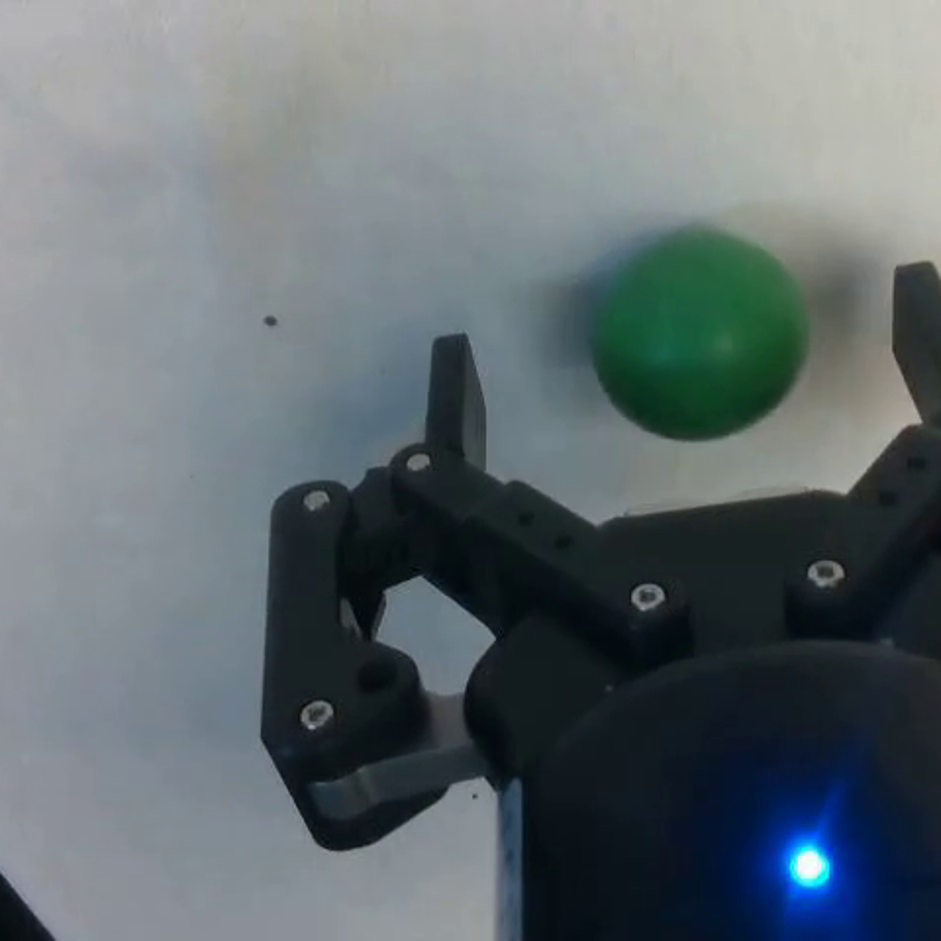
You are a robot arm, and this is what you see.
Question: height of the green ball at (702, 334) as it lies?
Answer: 4.2 cm

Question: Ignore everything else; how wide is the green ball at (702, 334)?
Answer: 4.1 cm

